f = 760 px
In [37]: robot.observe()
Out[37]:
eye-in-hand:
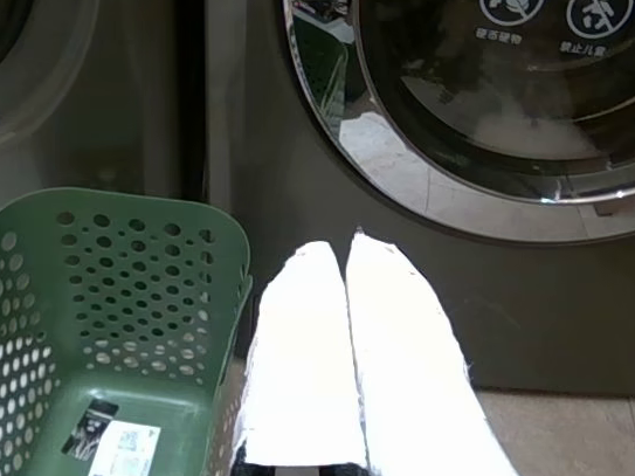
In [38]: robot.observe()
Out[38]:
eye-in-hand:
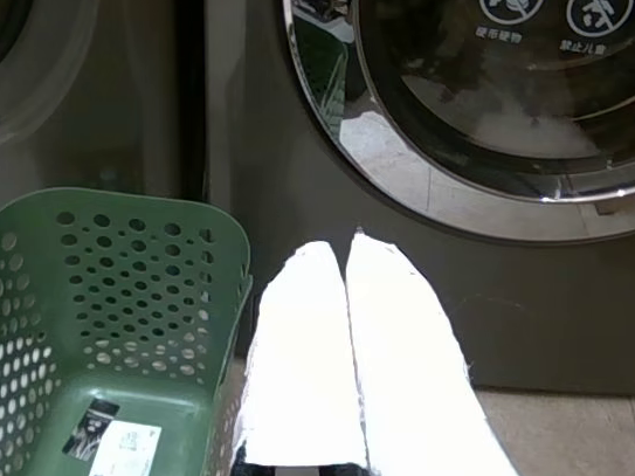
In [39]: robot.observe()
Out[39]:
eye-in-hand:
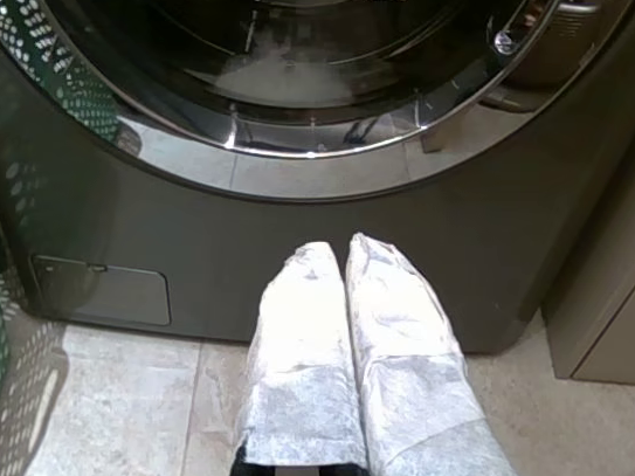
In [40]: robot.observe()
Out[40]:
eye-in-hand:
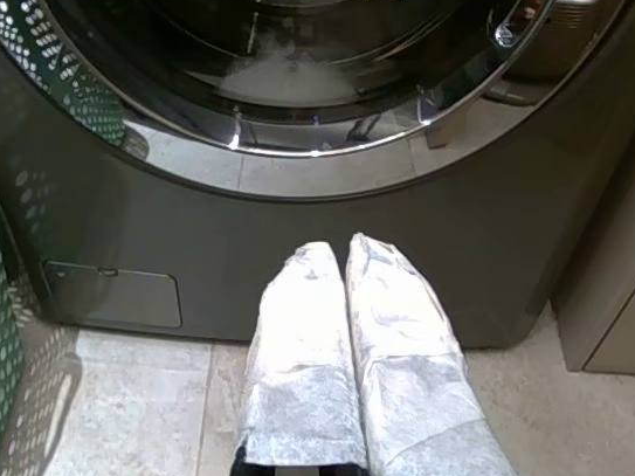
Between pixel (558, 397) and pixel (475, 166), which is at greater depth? Pixel (558, 397).
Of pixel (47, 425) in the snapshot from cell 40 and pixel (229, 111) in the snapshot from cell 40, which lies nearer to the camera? Pixel (229, 111) in the snapshot from cell 40.
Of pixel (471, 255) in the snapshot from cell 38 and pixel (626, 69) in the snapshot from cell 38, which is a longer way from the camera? Pixel (471, 255) in the snapshot from cell 38.
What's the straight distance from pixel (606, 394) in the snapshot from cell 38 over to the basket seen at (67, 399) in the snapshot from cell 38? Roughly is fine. Roughly 72 centimetres.
